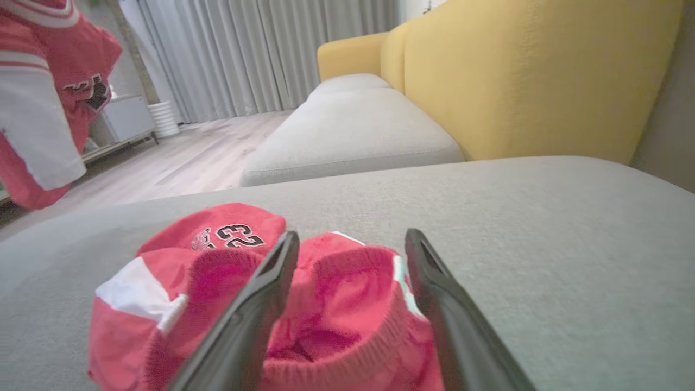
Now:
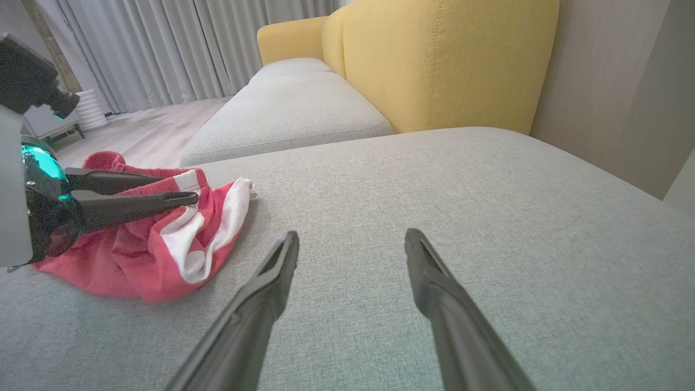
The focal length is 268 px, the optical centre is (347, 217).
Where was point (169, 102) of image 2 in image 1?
[234, 114]
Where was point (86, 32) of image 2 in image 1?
[166, 50]
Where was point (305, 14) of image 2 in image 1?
[364, 30]
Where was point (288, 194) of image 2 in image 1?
[358, 236]
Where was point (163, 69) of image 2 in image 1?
[230, 84]
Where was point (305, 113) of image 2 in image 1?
[366, 133]
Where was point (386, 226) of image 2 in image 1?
[489, 297]
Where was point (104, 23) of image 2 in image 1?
[183, 42]
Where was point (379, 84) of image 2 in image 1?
[446, 102]
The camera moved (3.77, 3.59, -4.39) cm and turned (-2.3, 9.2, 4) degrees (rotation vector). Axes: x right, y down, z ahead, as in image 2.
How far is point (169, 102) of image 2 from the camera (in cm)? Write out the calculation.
Same point in image 1: (234, 114)
Lens distortion: small
Without the rotation = (234, 114) rotated by (2.3, -9.2, -4) degrees = (168, 102)
Parallax in x = 168 - 169 = -1 px, too small to triangulate
Estimated depth: about 329.1 cm
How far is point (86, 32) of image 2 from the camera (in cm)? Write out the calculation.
Same point in image 1: (166, 50)
Lens distortion: too large to triangulate
Estimated depth: about 276.0 cm
